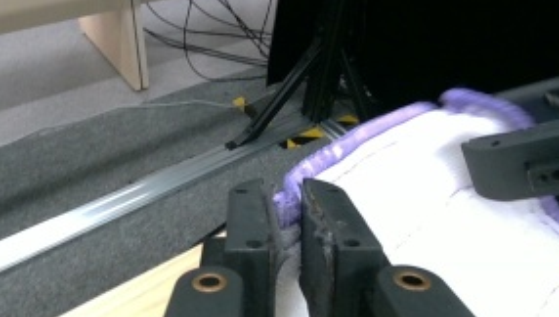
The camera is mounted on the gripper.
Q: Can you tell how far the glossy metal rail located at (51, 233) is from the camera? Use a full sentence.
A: The estimated depth of the glossy metal rail located at (51, 233) from the camera is 1.060 meters.
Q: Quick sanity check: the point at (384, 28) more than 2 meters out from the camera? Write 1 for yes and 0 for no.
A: 0
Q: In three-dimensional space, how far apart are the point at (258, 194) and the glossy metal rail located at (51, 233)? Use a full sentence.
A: Going straight from the point at (258, 194) to the glossy metal rail located at (51, 233) covers 1.137 meters.
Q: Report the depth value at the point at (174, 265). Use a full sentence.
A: The scene depth at the point at (174, 265) is 0.356 meters.
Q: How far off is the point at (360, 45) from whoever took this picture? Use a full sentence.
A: Along the camera's viewing axis, the point at (360, 45) is 1.379 meters out.
